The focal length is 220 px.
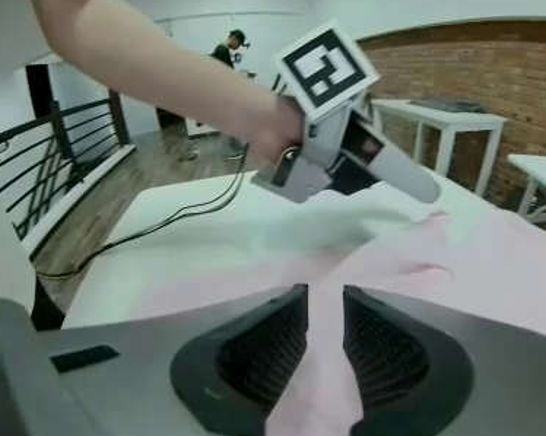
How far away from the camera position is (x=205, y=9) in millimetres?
2696

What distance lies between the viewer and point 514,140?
2.735 feet

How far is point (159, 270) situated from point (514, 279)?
1.311 ft

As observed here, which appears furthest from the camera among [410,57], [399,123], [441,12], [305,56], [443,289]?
[399,123]

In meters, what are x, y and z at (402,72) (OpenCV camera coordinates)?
(1.238, -1.443, 1.637)

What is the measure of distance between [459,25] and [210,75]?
6.565ft

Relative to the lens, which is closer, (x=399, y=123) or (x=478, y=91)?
(x=478, y=91)

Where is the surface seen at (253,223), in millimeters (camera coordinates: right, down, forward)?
(-29, 9, 327)

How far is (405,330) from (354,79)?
162 millimetres

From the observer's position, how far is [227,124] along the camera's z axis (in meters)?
0.198

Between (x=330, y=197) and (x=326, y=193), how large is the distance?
0.017 m

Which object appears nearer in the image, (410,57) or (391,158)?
(391,158)

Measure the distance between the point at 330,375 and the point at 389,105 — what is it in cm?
163.1

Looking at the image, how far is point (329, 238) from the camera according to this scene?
0.902 feet

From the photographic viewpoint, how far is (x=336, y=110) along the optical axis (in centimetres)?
14.8

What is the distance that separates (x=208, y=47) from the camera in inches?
120.60

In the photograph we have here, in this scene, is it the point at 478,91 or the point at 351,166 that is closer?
the point at 351,166

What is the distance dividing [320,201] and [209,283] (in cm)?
20.2

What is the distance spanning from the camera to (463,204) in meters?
0.269

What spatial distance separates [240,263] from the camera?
266mm

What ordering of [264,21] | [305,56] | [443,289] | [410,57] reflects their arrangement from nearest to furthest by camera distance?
1. [305,56]
2. [443,289]
3. [410,57]
4. [264,21]

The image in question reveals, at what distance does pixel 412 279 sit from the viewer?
18.6 cm

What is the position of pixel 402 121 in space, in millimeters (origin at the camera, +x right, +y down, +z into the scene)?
(1324, -991, 1888)
